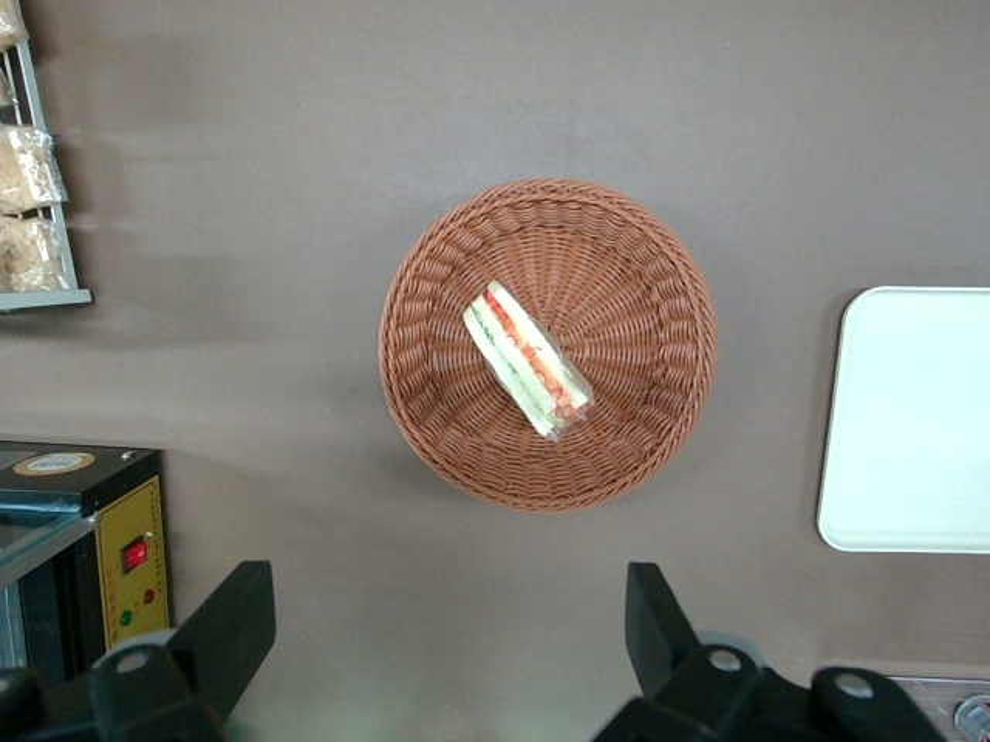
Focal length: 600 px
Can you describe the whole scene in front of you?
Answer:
A round reddish-brown wicker basket holding a sandwich in clear wrapping sits in the middle of a plain grey surface. On the left are a rack of items in clear plastic and a black machine with a yellow panel and a red switch, while a pale rectangular tray is partly visible on the right. Two dark gripper fingers reach in from the bottom edge, and neither is holding anything.
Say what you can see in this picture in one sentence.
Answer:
A wrapped sandwich lies in a round woven basket on a grey surface, with a pale tray to the right, and a black and yellow machine and a rack of wrapped items to the left.
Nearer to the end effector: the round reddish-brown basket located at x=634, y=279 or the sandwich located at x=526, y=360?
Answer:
The sandwich
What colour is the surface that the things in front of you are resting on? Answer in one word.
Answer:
Grey
